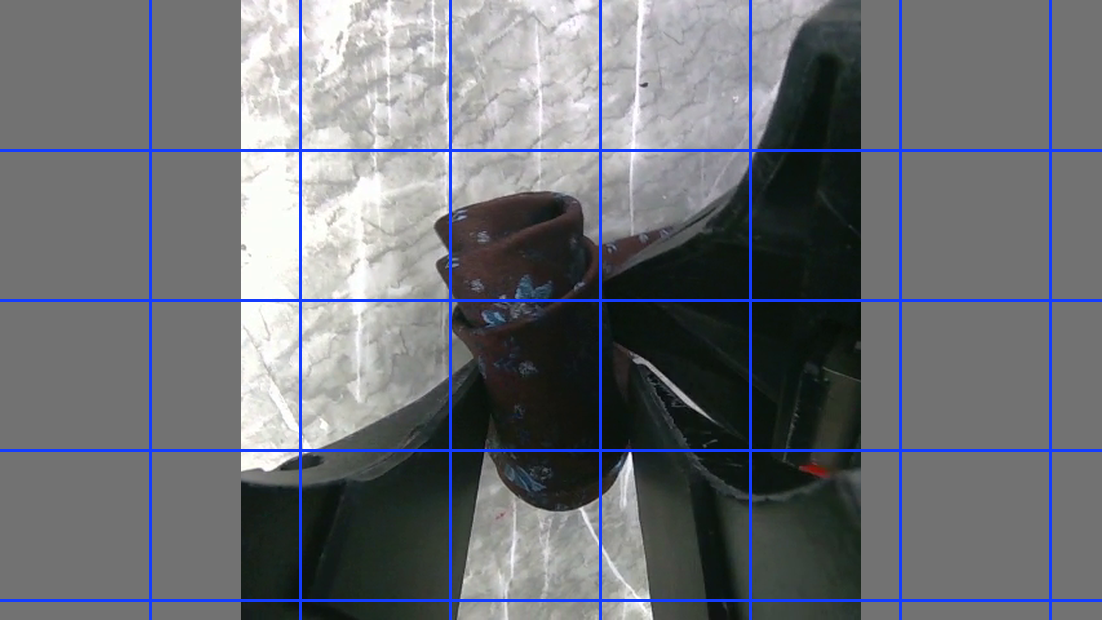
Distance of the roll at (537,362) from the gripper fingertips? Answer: 1.1 inches
